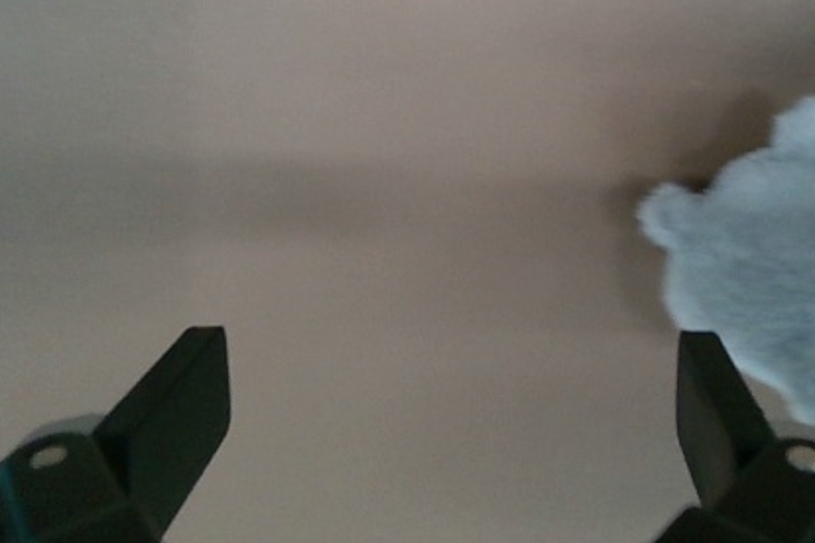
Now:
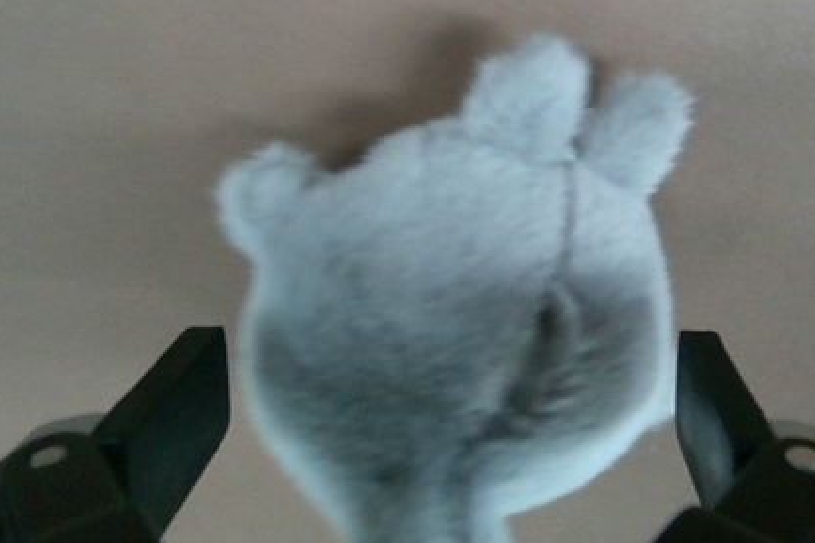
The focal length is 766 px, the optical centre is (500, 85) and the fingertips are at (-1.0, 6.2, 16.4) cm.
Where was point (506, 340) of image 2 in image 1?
out of view
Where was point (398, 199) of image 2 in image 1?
[758, 198]
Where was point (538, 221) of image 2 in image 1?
out of view
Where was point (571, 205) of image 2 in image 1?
out of view
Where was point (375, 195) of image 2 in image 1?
[742, 198]
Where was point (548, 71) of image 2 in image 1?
out of view
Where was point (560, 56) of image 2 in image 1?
out of view
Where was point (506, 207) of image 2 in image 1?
out of view
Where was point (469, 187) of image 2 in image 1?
[795, 184]
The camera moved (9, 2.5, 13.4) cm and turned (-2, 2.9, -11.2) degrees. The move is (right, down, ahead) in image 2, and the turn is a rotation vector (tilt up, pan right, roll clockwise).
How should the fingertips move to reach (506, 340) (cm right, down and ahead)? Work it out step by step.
Match in image 1: out of view, so can't triangulate
Estimated depth: about 14.1 cm
Right of the camera = (x - centre x) * depth / focal length = (506 - 500) * 14.1 / 766 = 0.1 cm
Down from the camera = (y - centre y) * depth / focal length = (340 - 85) * 14.1 / 766 = 4.7 cm
Offset = (right, down, depth) - fingertips = (0.1, 4.7, 14.1) - (-1.0, 6.2, 16.4) = (1.1, -1.5, -2.3) cm
Between the fingers? maybe
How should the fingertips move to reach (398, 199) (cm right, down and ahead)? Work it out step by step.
Match in image 1: (758, 198)
Lens distortion: small
Without the rotation = (758, 198) rotated by (2, -2.9, 11.2) degrees = (691, 213)
Shift in x = 691 - 398 = 293 px
Pixels from centre = 691 - 500 = 191 px
Depth = (focal length * move right - pixels from centre * move ahead) / shift = (766 * 9 - 191 * 13.4) / 293 = (6894 - 2559.4) / 293 = 4334.6 / 293 = 14.8 cm
Right of the camera = (x - centre x) * depth / focal length = (398 - 500) * 14.8 / 766 = -2.0 cm
Down from the camera = (y - centre y) * depth / focal length = (199 - 85) * 14.8 / 766 = 2.2 cm
Offset = (right, down, depth) - fingertips = (-2.0, 2.2, 14.8) - (-1.0, 6.2, 16.4) = (-1.0, -4.0, -1.6) cm
Between the fingers? no
